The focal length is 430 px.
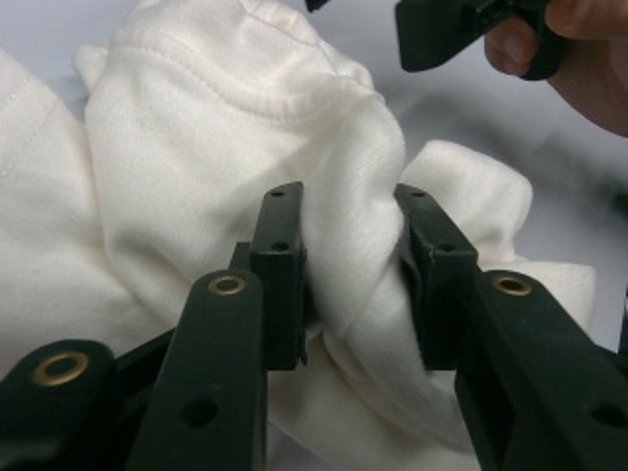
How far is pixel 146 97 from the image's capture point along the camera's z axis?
11.6 centimetres

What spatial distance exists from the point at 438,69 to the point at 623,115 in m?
0.12

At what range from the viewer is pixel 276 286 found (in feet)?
0.27

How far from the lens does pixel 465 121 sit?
26.7 cm

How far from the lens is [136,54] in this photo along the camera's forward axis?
0.399 feet

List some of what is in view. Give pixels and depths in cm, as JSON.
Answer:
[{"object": "garment", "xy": [221, 168], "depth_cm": 11.5}]

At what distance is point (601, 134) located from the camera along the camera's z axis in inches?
13.77

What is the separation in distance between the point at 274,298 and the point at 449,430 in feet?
0.15

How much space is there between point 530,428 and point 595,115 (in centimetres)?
21.3

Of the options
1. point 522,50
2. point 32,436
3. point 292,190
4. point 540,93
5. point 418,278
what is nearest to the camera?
point 32,436

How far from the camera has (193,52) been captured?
121 millimetres

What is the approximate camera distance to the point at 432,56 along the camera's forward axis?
18.0cm

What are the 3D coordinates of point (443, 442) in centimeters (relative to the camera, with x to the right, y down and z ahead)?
(2.7, 4.4, 9.0)

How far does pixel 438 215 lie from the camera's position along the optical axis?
0.10m

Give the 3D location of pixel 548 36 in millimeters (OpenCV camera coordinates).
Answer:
(109, -93, 198)

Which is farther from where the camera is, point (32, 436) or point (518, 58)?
point (518, 58)

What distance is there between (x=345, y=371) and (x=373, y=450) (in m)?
0.02

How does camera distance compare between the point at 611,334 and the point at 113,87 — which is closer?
the point at 113,87
